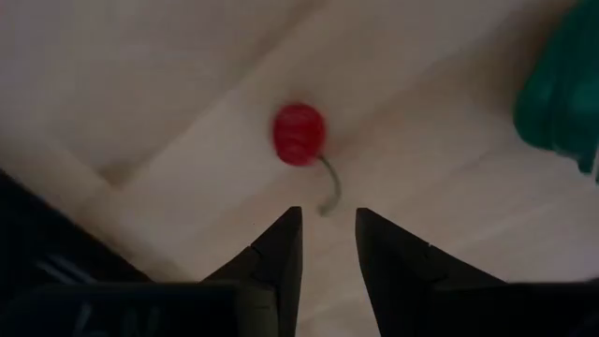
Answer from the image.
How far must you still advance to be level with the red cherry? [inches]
The red cherry is 1.0 inches ahead.
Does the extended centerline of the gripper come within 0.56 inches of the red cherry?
no
